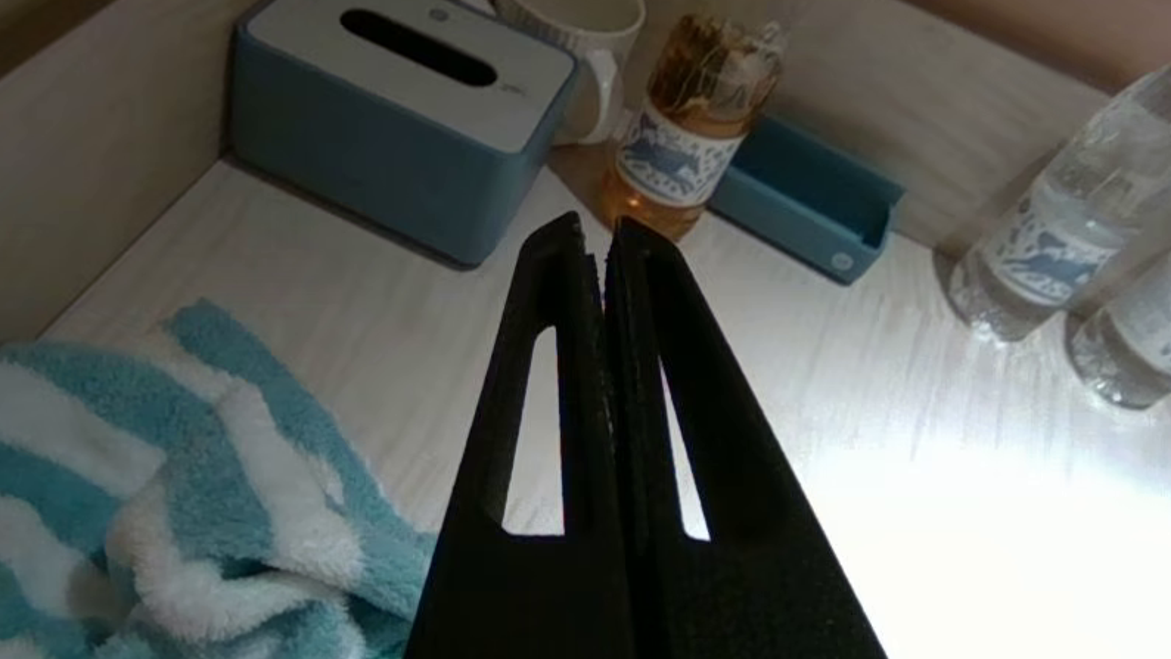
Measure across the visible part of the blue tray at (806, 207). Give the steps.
Real span ≈ 7.6 cm
Edges: (782, 250), (837, 153)
Apparent span = √((837 - 782)² + (250 - 153)²) = 112 px
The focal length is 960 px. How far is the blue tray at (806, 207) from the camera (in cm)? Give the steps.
Depth = focal length · real span / apparent span = 960 · 7.6 / 112 = 65.1 cm
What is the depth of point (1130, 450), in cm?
59.6
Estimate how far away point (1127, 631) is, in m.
0.506
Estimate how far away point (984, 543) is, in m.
0.515
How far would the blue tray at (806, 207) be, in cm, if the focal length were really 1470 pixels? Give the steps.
Depth = focal length · real span / apparent span = 1470 · 7.6 / 112 = 99.8 cm
